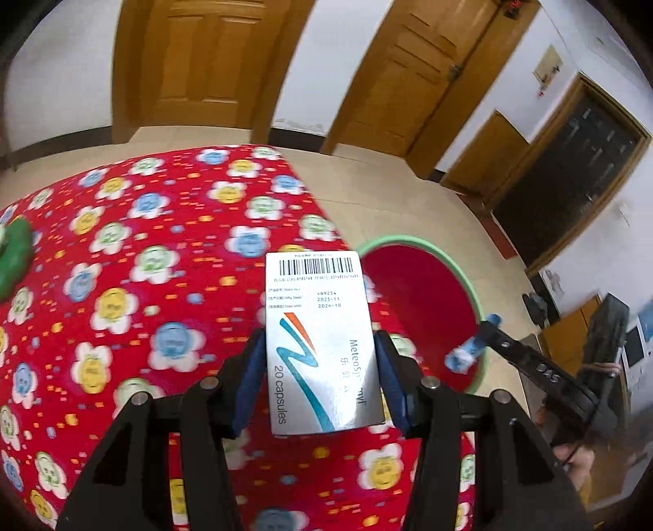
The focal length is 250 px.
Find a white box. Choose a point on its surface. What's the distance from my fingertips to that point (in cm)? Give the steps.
Where the fingertips would meet: pixel (323, 335), depth ≈ 13.1 cm
White box: pixel (323, 373), depth ≈ 10.3 cm
Ahead = object depth - fingertip depth = 10.3 - 13.1 = -2.8 cm
Right of the fingertips ≈ 0.0 cm
Down from the fingertips ≈ 1.0 cm
Straight-line distance = √(ahead² + right² + down²) = √((-2.8)² + 0.0² + 1.0²) = 3.0 cm
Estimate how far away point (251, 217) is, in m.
0.236
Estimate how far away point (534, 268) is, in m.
1.725
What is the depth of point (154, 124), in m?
1.119
